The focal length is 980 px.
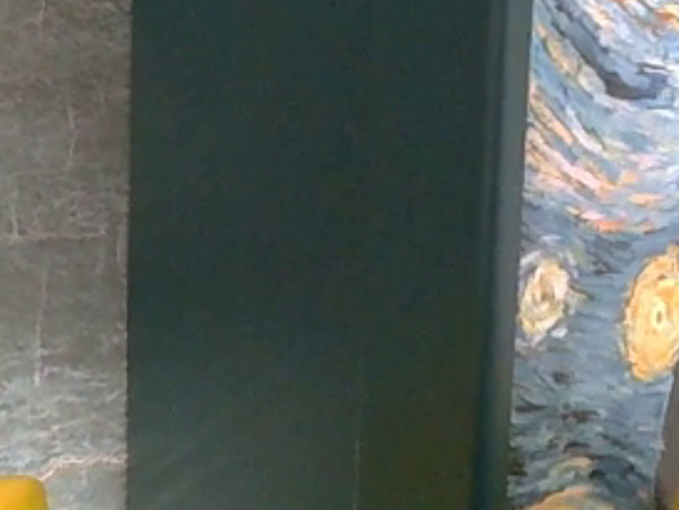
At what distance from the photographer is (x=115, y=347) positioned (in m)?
0.139

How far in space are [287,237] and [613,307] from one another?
3.3 cm

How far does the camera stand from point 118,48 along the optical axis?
0.131 metres

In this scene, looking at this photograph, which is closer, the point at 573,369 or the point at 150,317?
the point at 573,369

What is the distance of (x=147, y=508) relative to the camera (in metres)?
0.136

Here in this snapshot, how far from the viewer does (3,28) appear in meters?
0.122

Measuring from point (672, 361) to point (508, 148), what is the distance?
0.097 ft

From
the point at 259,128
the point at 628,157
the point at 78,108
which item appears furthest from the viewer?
the point at 78,108

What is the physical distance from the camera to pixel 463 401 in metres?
0.078

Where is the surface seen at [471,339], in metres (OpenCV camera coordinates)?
(0.010, 0.006, 0.077)

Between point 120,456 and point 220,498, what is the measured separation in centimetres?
3.1

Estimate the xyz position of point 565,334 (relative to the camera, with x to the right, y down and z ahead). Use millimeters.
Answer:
(18, 6, 80)

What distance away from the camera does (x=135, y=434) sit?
13.9cm

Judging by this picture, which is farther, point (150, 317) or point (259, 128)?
point (150, 317)

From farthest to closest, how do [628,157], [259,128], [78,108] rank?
[78,108] > [259,128] > [628,157]

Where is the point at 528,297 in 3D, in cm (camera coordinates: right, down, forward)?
(1.5, 0.3, 7.7)

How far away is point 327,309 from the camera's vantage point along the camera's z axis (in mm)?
94

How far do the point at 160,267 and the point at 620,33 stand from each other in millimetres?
69

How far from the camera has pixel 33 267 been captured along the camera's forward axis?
0.427ft

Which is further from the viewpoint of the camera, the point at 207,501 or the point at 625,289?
the point at 207,501

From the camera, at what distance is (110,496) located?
14.3 cm

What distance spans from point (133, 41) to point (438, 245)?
6.9 cm
